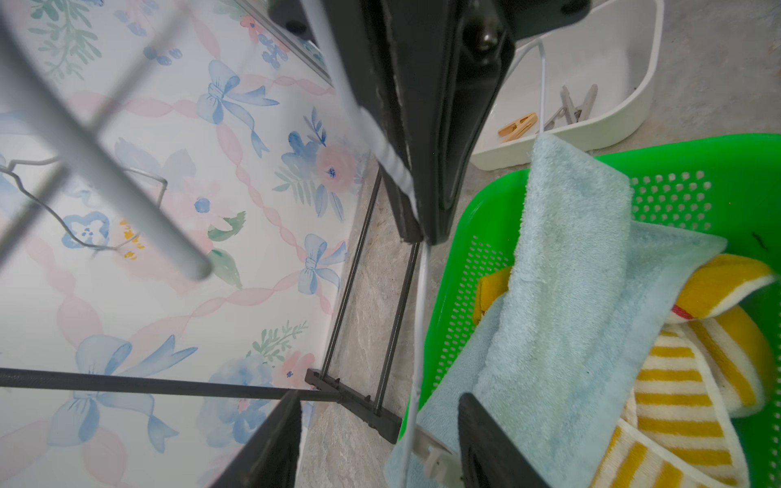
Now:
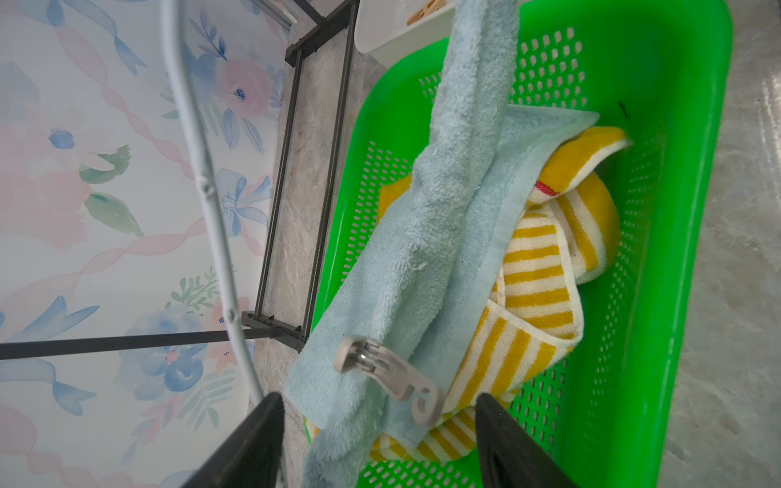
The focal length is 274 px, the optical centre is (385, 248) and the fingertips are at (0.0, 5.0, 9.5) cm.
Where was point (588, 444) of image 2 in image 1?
out of view
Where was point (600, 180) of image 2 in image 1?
[743, 312]
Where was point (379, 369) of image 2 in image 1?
out of view
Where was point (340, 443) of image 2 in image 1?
out of view
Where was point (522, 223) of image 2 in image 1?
[655, 341]
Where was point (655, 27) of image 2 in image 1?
out of view
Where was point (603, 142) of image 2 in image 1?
[747, 275]
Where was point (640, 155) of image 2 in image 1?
out of view
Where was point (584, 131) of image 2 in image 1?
[718, 258]
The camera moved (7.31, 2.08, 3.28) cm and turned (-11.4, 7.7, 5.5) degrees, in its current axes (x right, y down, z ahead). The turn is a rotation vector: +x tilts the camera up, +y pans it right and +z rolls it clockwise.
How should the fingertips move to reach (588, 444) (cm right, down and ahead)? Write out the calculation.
Same point in image 1: out of view, so can't triangulate
Depth by eye ≈ 17.3 cm
Right of the camera ≈ 12.9 cm
Down from the camera ≈ 11.6 cm
From the fingertips = (right, down, depth) - fingertips = (12.9, 11.6, 17.3) - (0.0, 5.0, 9.5) = (12.9, 6.6, 7.8) cm
Is that point where the fingertips would close? no
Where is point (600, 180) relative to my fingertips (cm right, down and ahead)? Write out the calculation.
Same point in image 1: (743, 312)
Lens distortion: small
Without the rotation = (743, 312) rotated by (11.4, -7.7, -5.5) degrees = (656, 224)
Shift in x = 656 - 600 = 56 px
Pixels from centre = 656 - 385 = 271 px
Depth = (focal length · move right - pixels from centre · move ahead) / shift = (274 · 7.31 - 271 · 3.28) / 56 = (2002.94 - 888.88) / 56 = 1114.06 / 56 = 19.9 cm
Right of the camera ≈ 15.7 cm
Down from the camera ≈ -4.6 cm
From the fingertips = (right, down, depth) - fingertips = (15.7, -4.6, 19.9) - (0.0, 5.0, 9.5) = (15.7, -9.6, 10.4) cm
Is that point where the fingertips would close? no
